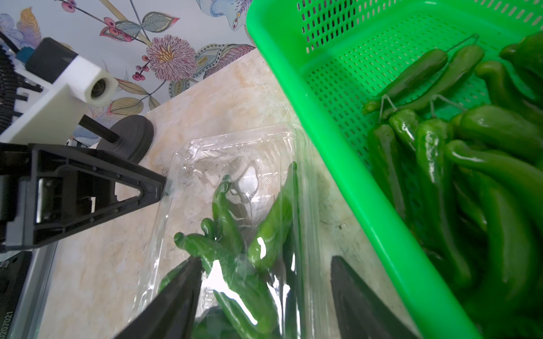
Query: How far should you strafe to line up with the curved pepper at x=434, y=166? I need it in millimetres. A rough figure will do.
Result: 121 mm to the right
Query: to point at the bright green basket at x=336, y=48 how must the gripper move in left right and up down
I need it in millimetres. A rough figure will do.
Result: 96 mm to the right, 102 mm up
Query: how far away is the curved pepper at x=434, y=166 from the camera in this shot
I need it in millimetres. A rough figure will do.
Result: 136 mm
